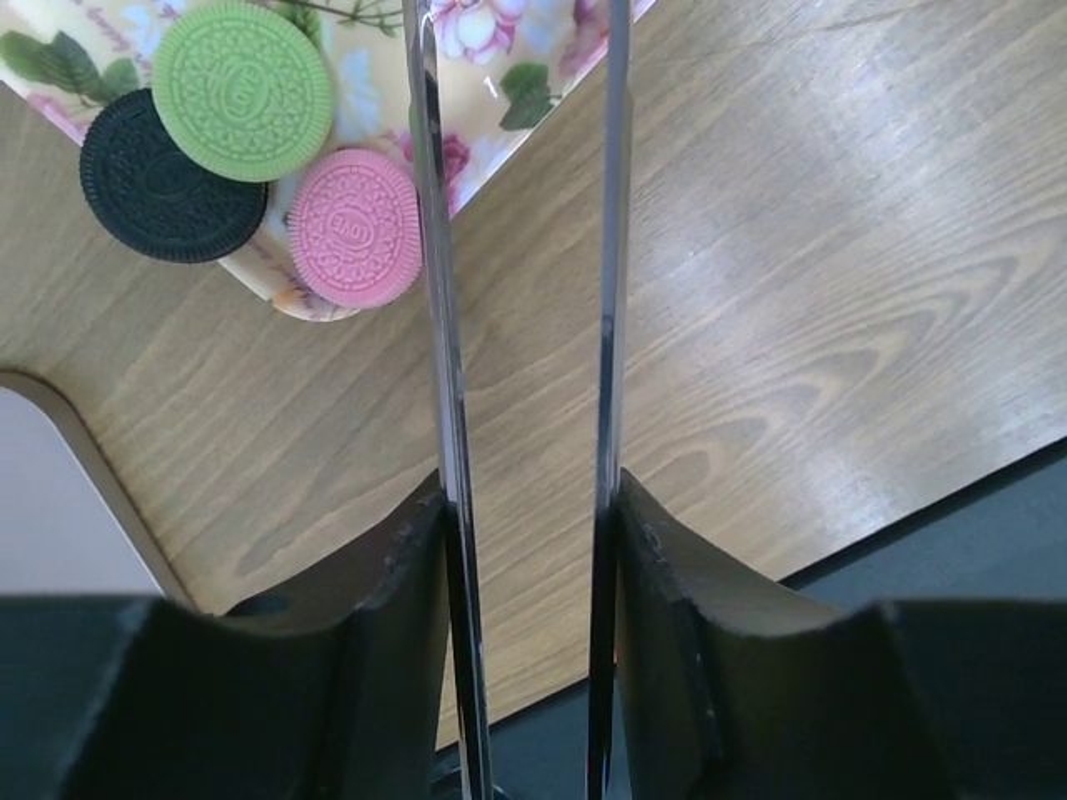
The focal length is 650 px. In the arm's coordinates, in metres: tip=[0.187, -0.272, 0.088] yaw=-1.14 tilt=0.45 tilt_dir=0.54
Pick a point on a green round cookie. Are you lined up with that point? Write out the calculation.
Green round cookie: pixel (242, 87)
Where the gripper would land: (546, 357)
Error right in the image ≈ -0.078 m
Error up in the image ≈ 0.084 m
Image right, in the arm's axes = (cos(yaw), sin(yaw)) = (cos(-1.14), sin(-1.14)) = (0.418, -0.909)
Image up, in the arm's axes = (-sin(yaw), cos(yaw)) = (0.909, 0.418)
Move = error right × image right + error up × image up = -0.078 × (0.418, -0.909) + 0.084 × (0.909, 0.418) = (0.044, 0.106) m
New position = tip + move = (0.187, -0.272) + (0.044, 0.106) = (0.231, -0.166) m
Length of the move = √(0.044² + 0.106²) = 0.115 m
Lined up (within 0.02 m)? 0.115 ≥ 0.02, so no
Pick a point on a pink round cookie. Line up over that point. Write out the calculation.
Pink round cookie: pixel (354, 215)
Where the gripper would land: (546, 357)
Error right in the image ≈ -0.053 m
Error up in the image ≈ 0.050 m
Image right, in the arm's axes = (cos(yaw), sin(yaw)) = (cos(-1.14), sin(-1.14)) = (0.418, -0.909)
Image up, in the arm's axes = (-sin(yaw), cos(yaw)) = (0.909, 0.418)
Move = error right × image right + error up × image up = -0.053 × (0.418, -0.909) + 0.050 × (0.909, 0.418) = (0.023, 0.069) m
New position = tip + move = (0.187, -0.272) + (0.023, 0.069) = (0.210, -0.203) m
Length of the move = √(0.023² + 0.069²) = 0.073 m
Lined up already (within 0.02 m)? 0.073 ≥ 0.02, so no
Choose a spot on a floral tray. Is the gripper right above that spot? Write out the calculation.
Floral tray: pixel (512, 57)
Where the gripper would land: (546, 357)
Error right in the image ≈ -0.008 m
Error up in the image ≈ 0.091 m
Image right, in the arm's axes = (cos(yaw), sin(yaw)) = (cos(-1.14), sin(-1.14)) = (0.418, -0.909)
Image up, in the arm's axes = (-sin(yaw), cos(yaw)) = (0.909, 0.418)
Move = error right × image right + error up × image up = -0.008 × (0.418, -0.909) + 0.091 × (0.909, 0.418) = (0.079, 0.045) m
New position = tip + move = (0.187, -0.272) + (0.079, 0.045) = (0.266, -0.227) m
Length of the move = √(0.079² + 0.045²) = 0.091 m
Lined up (within 0.02 m)? 0.091 ≥ 0.02, so no
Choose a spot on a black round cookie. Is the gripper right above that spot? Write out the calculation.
Black round cookie: pixel (160, 204)
Where the gripper would land: (546, 357)
Error right in the image ≈ -0.103 m
Error up in the image ≈ 0.055 m
Image right, in the arm's axes = (cos(yaw), sin(yaw)) = (cos(-1.14), sin(-1.14)) = (0.418, -0.909)
Image up, in the arm's axes = (-sin(yaw), cos(yaw)) = (0.909, 0.418)
Move = error right × image right + error up × image up = -0.103 × (0.418, -0.909) + 0.055 × (0.909, 0.418) = (0.007, 0.117) m
New position = tip + move = (0.187, -0.272) + (0.007, 0.117) = (0.194, -0.155) m
Length of the move = √(0.007² + 0.117²) = 0.117 m
Lined up (within 0.02 m)? 0.117 ≥ 0.02, so no
